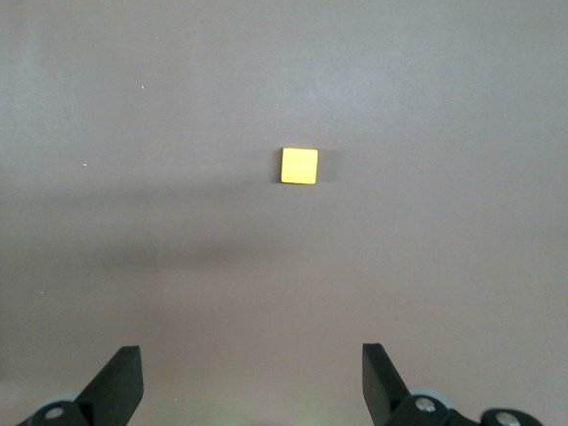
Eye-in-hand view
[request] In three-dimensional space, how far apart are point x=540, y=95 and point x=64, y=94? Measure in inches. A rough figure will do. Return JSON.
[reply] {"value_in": 29}
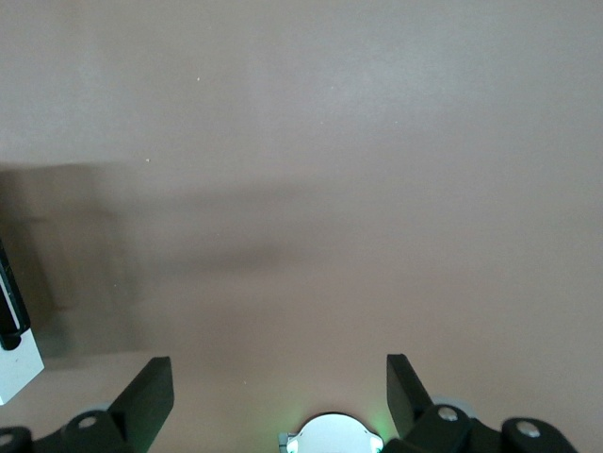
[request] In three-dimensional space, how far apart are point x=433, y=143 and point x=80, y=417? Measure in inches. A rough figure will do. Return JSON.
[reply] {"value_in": 22}
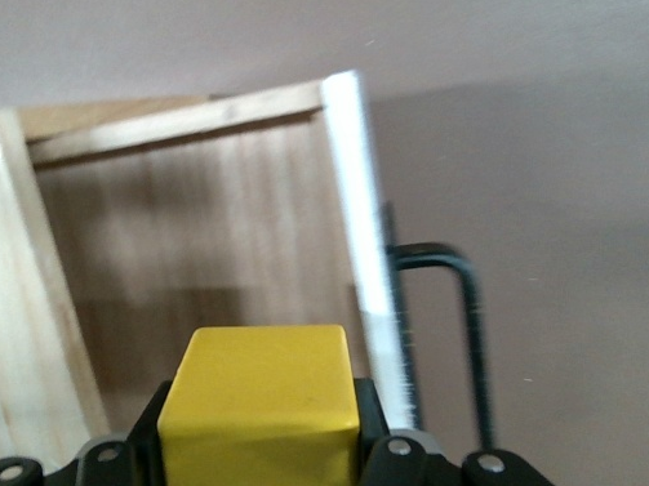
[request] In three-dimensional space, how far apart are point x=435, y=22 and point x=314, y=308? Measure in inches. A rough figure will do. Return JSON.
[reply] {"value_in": 8}
